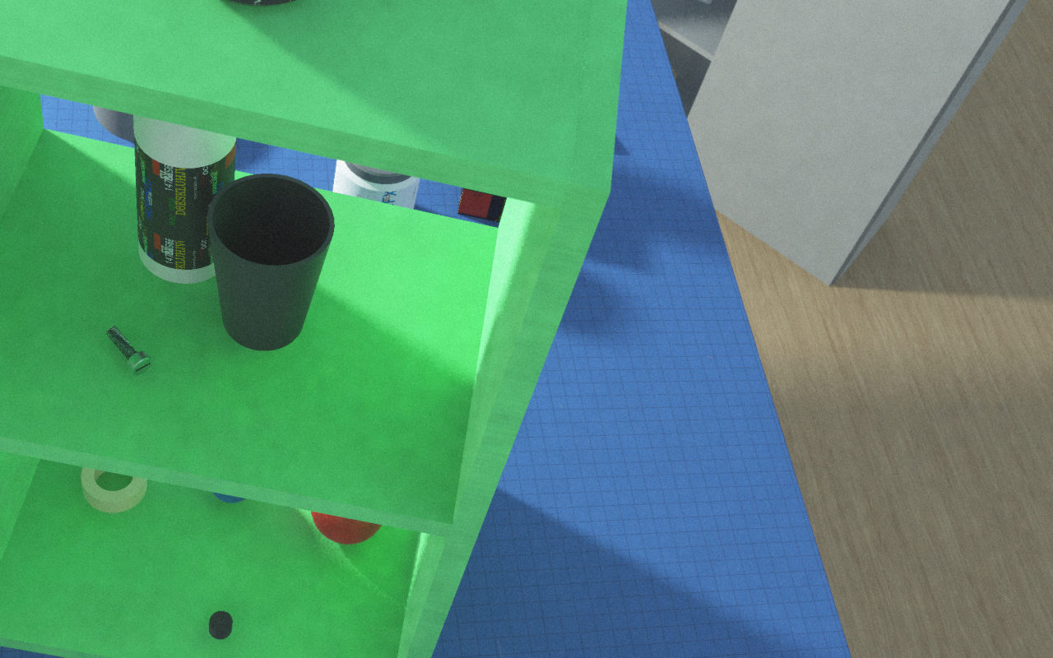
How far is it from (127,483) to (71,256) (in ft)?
1.035

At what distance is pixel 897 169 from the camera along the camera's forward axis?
8.082 ft

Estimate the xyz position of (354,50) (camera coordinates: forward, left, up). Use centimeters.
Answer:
(58.9, 7.7, 12.4)

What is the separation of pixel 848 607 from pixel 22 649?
1593 millimetres

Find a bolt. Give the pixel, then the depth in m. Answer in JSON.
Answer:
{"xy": [134, 357], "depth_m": 0.822}

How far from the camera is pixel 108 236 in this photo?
0.890 metres

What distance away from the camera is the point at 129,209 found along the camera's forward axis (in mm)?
907

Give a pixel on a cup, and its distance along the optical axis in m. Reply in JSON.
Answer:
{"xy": [270, 237], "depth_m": 0.855}

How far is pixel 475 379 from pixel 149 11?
0.367 m

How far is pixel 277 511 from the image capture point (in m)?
1.144

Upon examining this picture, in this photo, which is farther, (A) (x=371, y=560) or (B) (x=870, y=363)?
(B) (x=870, y=363)

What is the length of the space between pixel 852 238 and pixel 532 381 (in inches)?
80.77

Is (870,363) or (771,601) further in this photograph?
(870,363)

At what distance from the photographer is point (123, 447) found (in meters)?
0.801

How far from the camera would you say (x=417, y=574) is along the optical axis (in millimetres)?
1055

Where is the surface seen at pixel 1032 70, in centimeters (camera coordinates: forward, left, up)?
(332.4, -126.9, 64.9)

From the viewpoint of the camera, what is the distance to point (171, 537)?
3.641ft

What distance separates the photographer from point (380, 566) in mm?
1134

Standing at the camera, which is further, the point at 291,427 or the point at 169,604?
the point at 169,604
